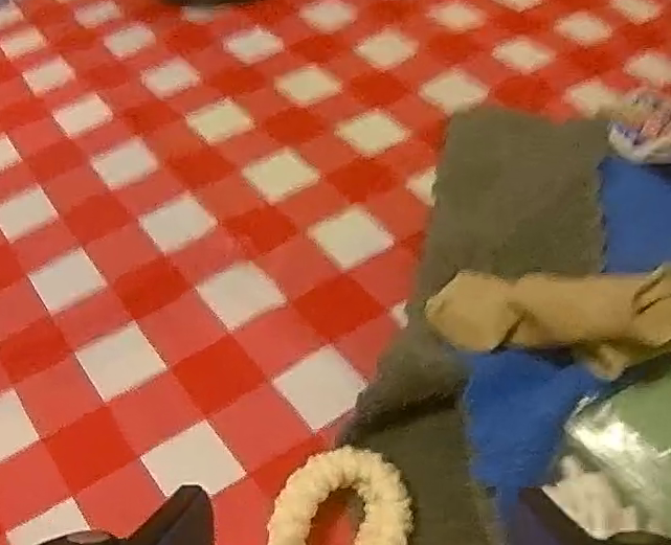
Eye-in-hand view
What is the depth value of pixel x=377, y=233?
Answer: around 33cm
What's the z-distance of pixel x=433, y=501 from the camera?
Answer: around 24cm
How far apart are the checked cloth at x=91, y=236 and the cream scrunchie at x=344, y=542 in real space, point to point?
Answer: around 18cm
